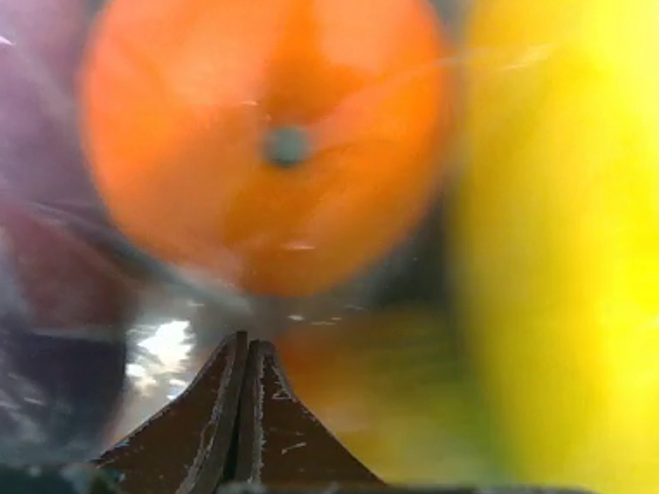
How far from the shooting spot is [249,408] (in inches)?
3.97

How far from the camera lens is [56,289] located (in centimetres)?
18.0

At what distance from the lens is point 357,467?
82 millimetres

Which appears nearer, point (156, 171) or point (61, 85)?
point (156, 171)

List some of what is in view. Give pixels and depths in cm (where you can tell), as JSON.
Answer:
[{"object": "yellow banana", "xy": [566, 185]}, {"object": "fake food", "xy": [267, 97], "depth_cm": 14.4}]

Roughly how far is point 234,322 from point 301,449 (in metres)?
0.094

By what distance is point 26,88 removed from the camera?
165 mm

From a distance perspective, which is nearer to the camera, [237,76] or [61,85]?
[237,76]

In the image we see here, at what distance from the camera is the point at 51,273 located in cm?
17.8

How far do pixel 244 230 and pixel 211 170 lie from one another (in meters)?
0.016

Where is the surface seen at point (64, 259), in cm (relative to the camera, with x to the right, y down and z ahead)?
(-7.2, 0.3, 17.8)

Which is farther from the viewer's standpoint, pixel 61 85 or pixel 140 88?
pixel 61 85

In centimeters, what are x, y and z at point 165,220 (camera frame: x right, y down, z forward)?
(-3.7, -0.6, 15.2)

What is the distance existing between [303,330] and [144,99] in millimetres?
77

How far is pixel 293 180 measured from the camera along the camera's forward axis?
15.2 cm

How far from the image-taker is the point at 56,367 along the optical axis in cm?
18.5

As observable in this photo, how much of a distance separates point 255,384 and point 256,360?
0.050ft

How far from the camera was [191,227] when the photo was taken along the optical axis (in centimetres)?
15.3
